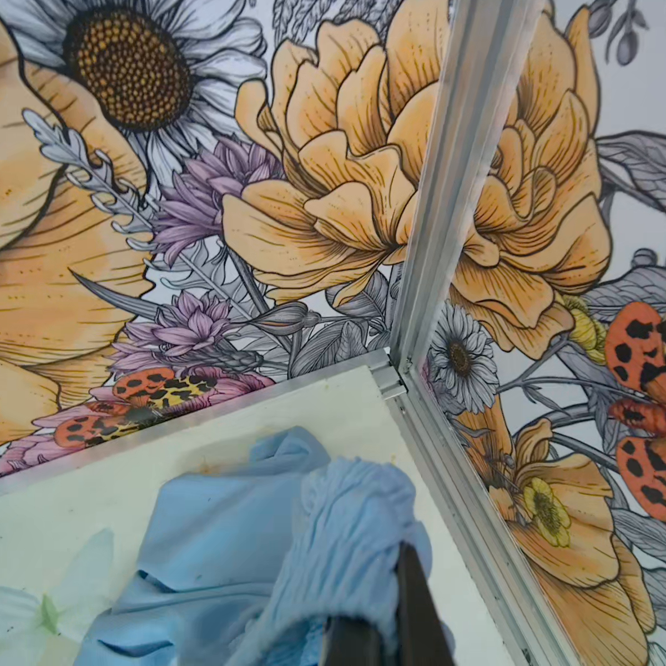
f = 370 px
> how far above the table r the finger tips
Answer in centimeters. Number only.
28.6
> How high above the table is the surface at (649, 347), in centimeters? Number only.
23.2
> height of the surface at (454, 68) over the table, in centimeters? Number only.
29.7
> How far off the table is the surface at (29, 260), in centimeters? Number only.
20.4
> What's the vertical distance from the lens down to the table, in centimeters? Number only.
39.1
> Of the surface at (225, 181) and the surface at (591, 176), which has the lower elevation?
surface at (225, 181)
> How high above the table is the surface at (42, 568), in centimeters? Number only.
0.0
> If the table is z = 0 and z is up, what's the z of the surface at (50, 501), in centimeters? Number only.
0.0
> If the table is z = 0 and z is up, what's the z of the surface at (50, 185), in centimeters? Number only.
24.8
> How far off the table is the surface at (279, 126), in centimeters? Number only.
26.6
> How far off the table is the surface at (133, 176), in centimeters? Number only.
24.6
